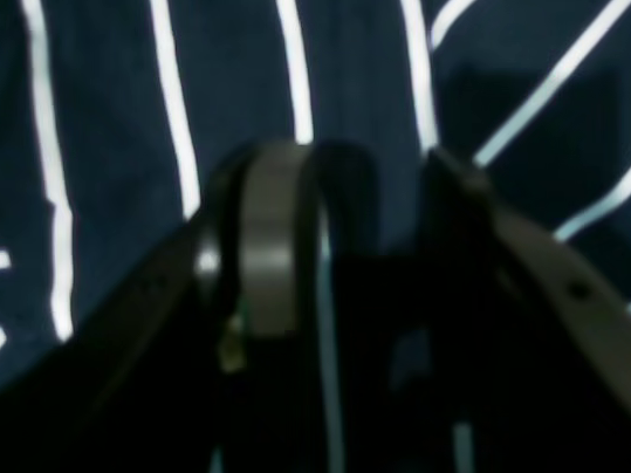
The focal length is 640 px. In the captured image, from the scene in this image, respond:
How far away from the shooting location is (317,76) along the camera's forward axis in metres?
0.136

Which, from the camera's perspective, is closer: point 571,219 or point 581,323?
point 581,323

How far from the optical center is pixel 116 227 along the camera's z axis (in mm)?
156

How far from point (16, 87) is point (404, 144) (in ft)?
0.298

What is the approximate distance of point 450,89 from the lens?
0.148 metres

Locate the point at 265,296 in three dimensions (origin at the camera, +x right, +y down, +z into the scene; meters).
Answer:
(-0.007, 0.009, 0.093)

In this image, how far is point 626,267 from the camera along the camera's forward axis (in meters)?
0.155

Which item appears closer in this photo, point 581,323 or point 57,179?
point 581,323

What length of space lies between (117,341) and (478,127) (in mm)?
105

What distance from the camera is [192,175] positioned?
0.152 metres

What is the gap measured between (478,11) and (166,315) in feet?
0.361

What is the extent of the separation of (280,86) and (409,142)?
0.099 feet

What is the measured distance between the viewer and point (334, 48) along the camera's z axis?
13.6 centimetres

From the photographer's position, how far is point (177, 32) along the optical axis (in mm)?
150

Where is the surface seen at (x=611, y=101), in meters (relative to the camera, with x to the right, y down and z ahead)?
(0.071, -0.032, 0.149)

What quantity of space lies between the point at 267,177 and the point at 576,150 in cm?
8.9

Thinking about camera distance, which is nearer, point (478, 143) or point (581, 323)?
point (581, 323)

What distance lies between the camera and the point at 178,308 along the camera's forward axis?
8.3 centimetres

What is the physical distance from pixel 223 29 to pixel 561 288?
100 millimetres

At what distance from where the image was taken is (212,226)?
96 mm

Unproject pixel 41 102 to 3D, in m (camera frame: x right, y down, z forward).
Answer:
(-0.063, -0.031, 0.153)
